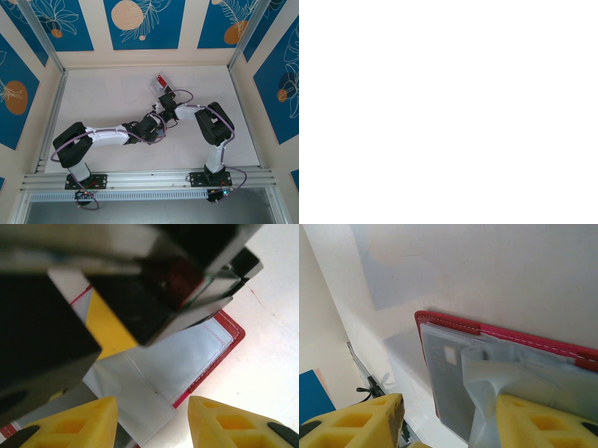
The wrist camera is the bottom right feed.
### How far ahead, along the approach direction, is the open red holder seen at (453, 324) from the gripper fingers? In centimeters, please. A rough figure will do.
Still 3 centimeters.

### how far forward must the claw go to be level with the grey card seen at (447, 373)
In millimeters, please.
24 millimeters or so.

